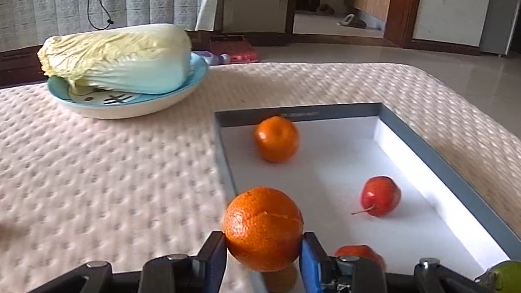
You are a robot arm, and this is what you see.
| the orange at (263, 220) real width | 3 cm |
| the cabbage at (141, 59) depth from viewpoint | 38 cm |
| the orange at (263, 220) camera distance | 15 cm |
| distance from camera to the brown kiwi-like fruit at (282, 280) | 21 cm |
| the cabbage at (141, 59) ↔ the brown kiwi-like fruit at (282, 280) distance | 29 cm |
